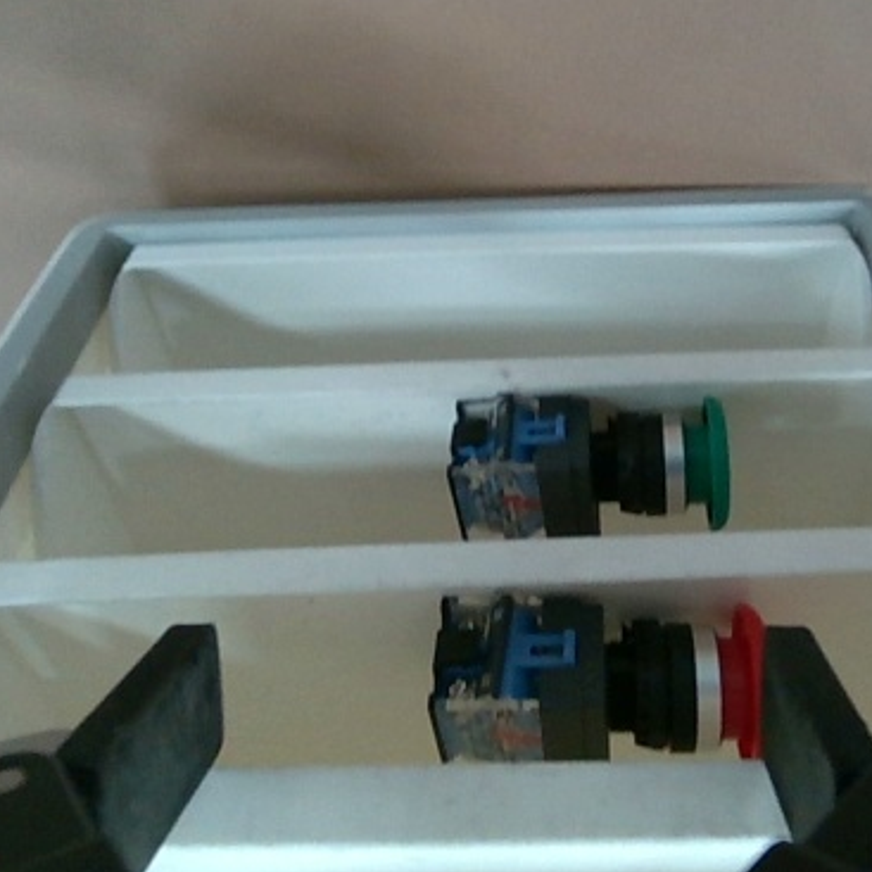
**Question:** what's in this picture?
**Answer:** a gripper is over a pale tray with divided slots, holding a couple of push-button switches.

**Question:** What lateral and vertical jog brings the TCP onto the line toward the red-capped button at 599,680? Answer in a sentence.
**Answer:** The move is 2.2 centimetres right and 2.0 centimetres down.

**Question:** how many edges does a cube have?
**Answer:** twelve edges

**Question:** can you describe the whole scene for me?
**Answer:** a pale divided tray sits on a plain brownish-pink surface, with two dark gripper fingers reaching in from the bottom corners. two push-button switches lie on their sides in separate slots, one with a green cap and one with a red cap. the slot at the far end looks empty.

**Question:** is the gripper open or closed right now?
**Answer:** it's open

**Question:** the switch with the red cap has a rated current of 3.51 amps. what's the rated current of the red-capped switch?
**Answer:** it's rated at 3.51 amps.

